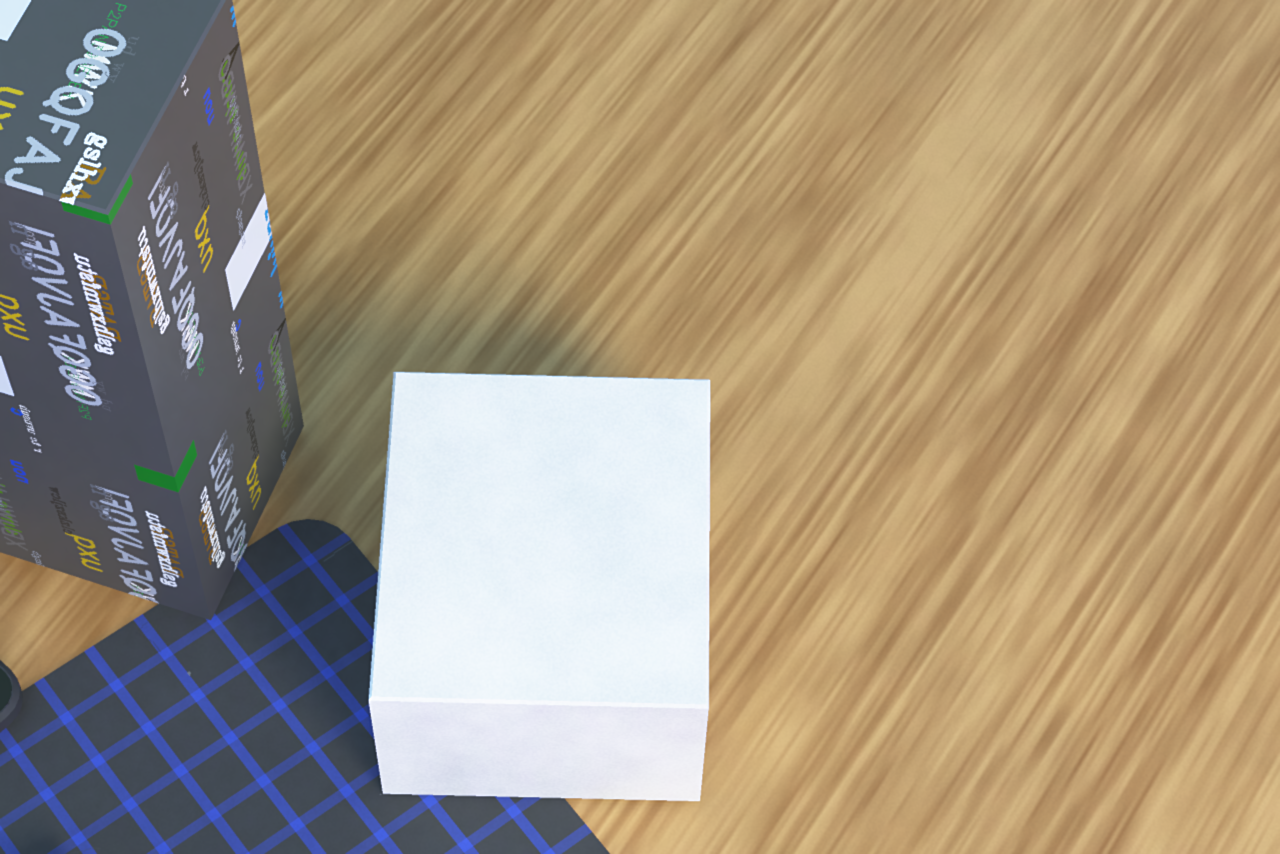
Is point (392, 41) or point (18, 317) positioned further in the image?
point (392, 41)

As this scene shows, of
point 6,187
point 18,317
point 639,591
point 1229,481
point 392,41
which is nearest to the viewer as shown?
point 6,187

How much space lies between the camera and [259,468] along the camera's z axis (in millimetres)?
810

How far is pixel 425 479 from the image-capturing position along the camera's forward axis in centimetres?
76.2

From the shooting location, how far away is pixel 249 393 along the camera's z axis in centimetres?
77.9

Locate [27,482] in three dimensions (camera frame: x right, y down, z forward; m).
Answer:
(-0.174, 0.016, 0.770)

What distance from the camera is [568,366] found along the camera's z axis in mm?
858

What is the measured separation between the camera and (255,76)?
3.005 feet

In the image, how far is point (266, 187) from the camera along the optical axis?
0.89m

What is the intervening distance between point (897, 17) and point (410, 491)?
28.1cm

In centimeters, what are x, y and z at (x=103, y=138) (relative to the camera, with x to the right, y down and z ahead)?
(-12.7, -6.8, 64.2)

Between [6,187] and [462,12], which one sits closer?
[6,187]

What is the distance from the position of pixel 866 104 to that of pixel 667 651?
10.07 inches

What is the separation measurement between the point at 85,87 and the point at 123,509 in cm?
15.5

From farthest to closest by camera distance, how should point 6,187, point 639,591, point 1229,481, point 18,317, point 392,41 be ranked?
point 392,41
point 1229,481
point 639,591
point 18,317
point 6,187

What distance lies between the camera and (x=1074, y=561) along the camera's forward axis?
82.5cm

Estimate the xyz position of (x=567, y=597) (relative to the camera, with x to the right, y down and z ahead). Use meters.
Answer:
(-0.020, 0.047, 0.743)

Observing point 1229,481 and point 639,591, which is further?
point 1229,481

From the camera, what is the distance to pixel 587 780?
770 mm

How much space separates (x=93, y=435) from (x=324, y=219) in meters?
0.18

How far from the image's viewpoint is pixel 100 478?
752 mm

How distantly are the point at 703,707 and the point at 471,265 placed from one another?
209 mm

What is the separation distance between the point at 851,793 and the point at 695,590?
0.281 feet
